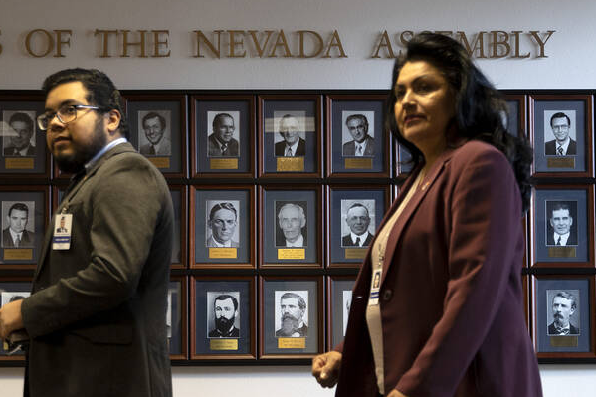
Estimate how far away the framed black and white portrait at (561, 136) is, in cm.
417.6
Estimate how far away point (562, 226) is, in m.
4.176
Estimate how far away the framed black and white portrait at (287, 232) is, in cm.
414.5
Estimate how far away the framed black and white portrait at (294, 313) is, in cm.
413.3
